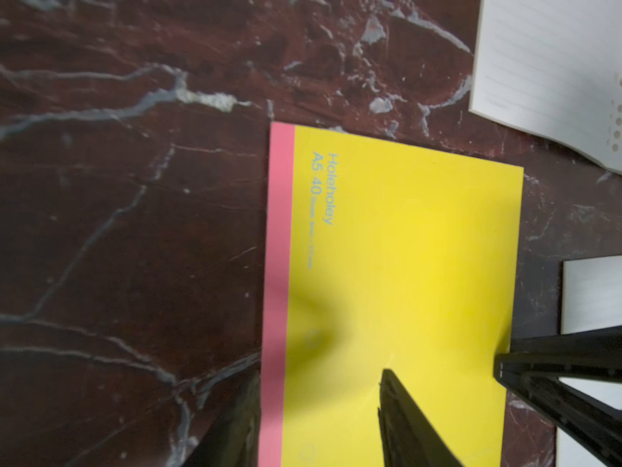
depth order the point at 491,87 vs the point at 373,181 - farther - The point at 491,87.
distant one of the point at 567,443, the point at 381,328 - The point at 567,443.
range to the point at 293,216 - 0.112 m.
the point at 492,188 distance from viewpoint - 0.152 m.
